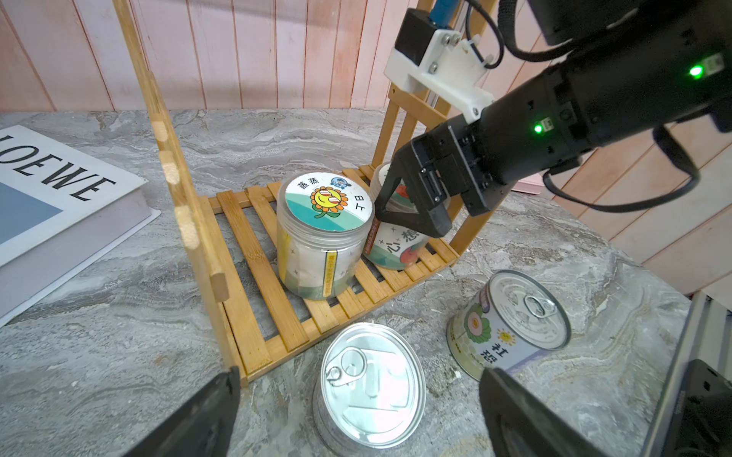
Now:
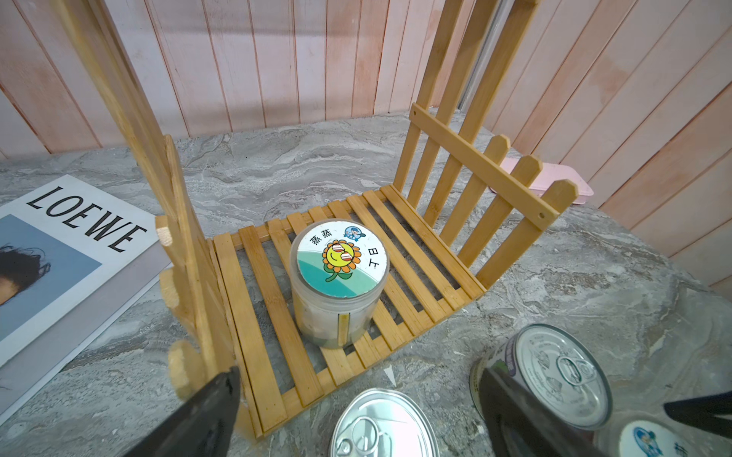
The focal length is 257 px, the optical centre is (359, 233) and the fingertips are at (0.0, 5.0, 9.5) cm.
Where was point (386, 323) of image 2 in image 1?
[368, 280]
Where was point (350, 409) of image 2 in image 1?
[337, 342]
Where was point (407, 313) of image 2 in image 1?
[388, 272]
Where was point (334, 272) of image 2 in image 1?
[322, 211]
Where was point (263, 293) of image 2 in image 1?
[244, 251]
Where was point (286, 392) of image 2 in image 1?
[270, 339]
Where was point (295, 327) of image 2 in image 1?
[279, 282]
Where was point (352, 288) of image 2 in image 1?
[340, 225]
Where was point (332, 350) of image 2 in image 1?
[316, 302]
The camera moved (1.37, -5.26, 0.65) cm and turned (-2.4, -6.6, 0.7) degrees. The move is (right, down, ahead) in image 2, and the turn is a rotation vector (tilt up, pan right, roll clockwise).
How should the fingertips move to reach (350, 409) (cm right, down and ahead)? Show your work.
Match in image 1: (337, 342)
Lens distortion: small
With the camera's turn undone = (337, 342) rotated by (2.4, 6.6, -0.7) degrees = (368, 329)
Disparity in y = 329 - 409 = -80 px
Pixels from centre = 329 - 233 = 96 px
Depth = (focal length * move down - pixels from centre * move ahead) / disparity = (257 * (-5.26) - 96 * 0.65) / (-80) = (-1351.82 - 62.4) / (-80) = -1414.22 / (-80) = 17.7 cm
Right of the camera: about -0.6 cm
Down from the camera: about 11.4 cm
From the fingertips = (right, down, depth) - fingertips = (-0.6, 11.4, 17.7) - (0.0, 5.0, 9.5) = (-0.6, 6.4, 8.2) cm
Would closing now pinch that exact spot? no
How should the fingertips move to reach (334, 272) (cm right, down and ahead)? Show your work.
Match in image 1: (322, 211)
Lens distortion: small
With the camera's turn undone = (322, 211) rotated by (2.4, 6.6, -0.7) degrees = (351, 201)
Disparity in y = 201 - 272 = -71 px
Pixels from centre = 201 - 233 = -32 px
Depth = (focal length * move down - pixels from centre * move ahead) / disparity = (257 * (-5.26) - (-32) * 0.65) / (-71) = (-1351.82 - (-20.8)) / (-71) = -1331.02 / (-71) = 18.7 cm
Right of the camera = (x - centre x) * depth / focal length = (334 - 359) * 18.7 / 257 = -1.8 cm
Down from the camera = (y - centre y) * depth / focal length = (272 - 233) * 18.7 / 257 = 2.8 cm
From the fingertips = (right, down, depth) - fingertips = (-1.8, 2.8, 18.7) - (0.0, 5.0, 9.5) = (-1.8, -2.2, 9.2) cm
Would closing now pinch that exact spot? no
